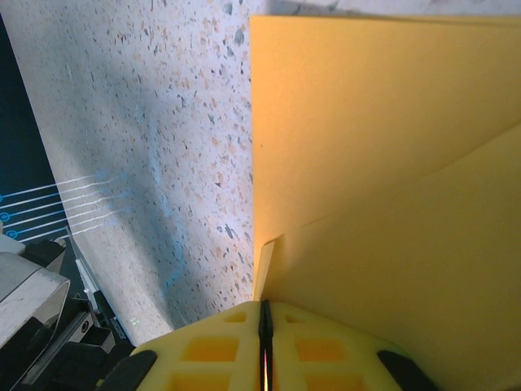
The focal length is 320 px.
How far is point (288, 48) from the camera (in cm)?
6.2
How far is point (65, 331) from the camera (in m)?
0.156
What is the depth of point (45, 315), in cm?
11.5
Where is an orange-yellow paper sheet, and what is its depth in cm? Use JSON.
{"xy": [369, 106], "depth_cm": 5.2}
